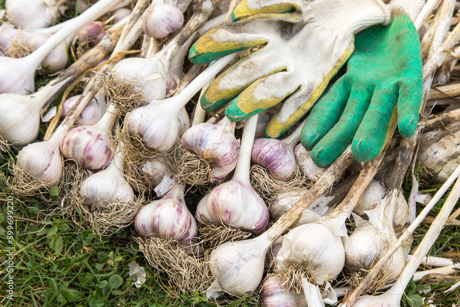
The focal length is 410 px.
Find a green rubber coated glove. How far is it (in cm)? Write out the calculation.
Location: (369, 95)
Endpoints: (321, 165), (415, 27)
Apparent size = √((415 − 321)² + (165 − 27)²) = 167 px
True size ≈ 14.4 cm
Distance = focal length × true size ÷ apparent size = 410 × 14.4 ÷ 167 = 35.4 cm
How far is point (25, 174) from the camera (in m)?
0.347
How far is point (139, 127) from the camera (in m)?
0.326
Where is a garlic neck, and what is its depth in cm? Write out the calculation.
Location: (246, 150)
Endpoints: (240, 180), (253, 115)
Apparent size = √((253 − 240)² + (180 − 115)²) = 66 px
True size ≈ 5.7 cm
Distance = focal length × true size ÷ apparent size = 410 × 5.7 ÷ 66 = 35.4 cm
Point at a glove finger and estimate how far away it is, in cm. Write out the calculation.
Location: (231, 39)
Endpoints: (188, 54), (278, 23)
Apparent size = √((278 − 188)² + (54 − 23)²) = 95 px
True size ≈ 8.4 cm
Distance = focal length × true size ÷ apparent size = 410 × 8.4 ÷ 95 = 36.3 cm
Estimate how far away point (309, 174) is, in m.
0.371
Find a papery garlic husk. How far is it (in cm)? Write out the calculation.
Location: (234, 207)
Endpoints: (198, 202), (268, 213)
Apparent size = √((268 − 198)² + (213 − 202)²) = 71 px
True size ≈ 5.7 cm
Distance = focal length × true size ÷ apparent size = 410 × 5.7 ÷ 71 = 32.9 cm
